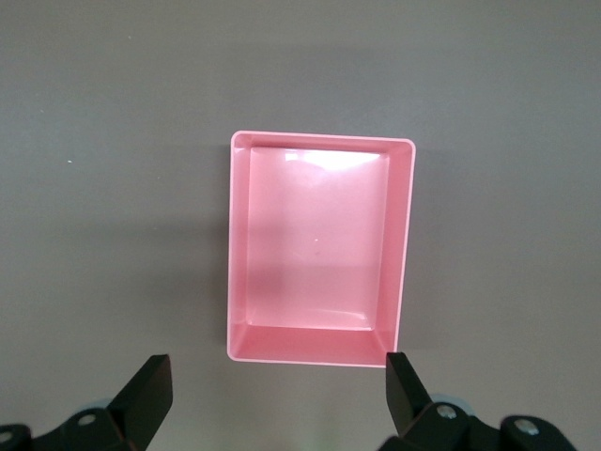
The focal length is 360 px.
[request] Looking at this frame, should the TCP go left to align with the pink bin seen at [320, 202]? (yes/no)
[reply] no
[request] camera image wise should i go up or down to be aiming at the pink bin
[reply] up
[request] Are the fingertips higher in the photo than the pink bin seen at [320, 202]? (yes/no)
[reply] no
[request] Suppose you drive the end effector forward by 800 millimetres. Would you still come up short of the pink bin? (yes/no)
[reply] no
